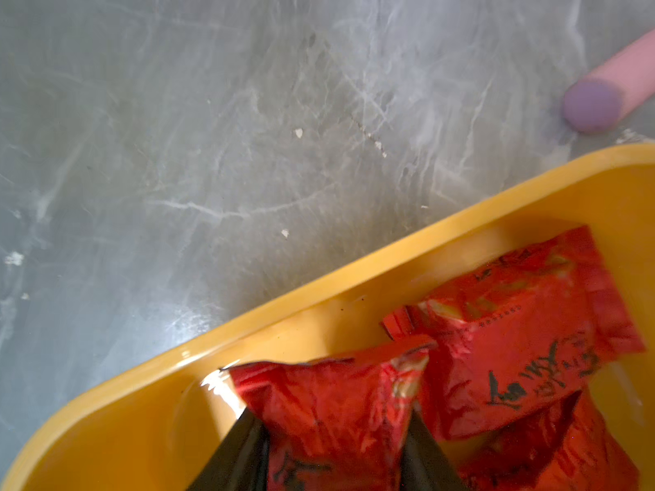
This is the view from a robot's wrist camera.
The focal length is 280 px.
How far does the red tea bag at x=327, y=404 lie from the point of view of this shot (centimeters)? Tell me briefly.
The range from the camera to the red tea bag at x=327, y=404 is 6.9 centimeters.

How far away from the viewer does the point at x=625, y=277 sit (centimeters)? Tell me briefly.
The point at x=625, y=277 sits 11.2 centimeters from the camera.

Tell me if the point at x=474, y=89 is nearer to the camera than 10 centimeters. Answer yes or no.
No.

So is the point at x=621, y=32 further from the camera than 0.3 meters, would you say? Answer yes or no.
No.

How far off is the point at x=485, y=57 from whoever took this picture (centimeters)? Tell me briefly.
In this image, the depth of the point at x=485, y=57 is roughly 14.5 centimeters.

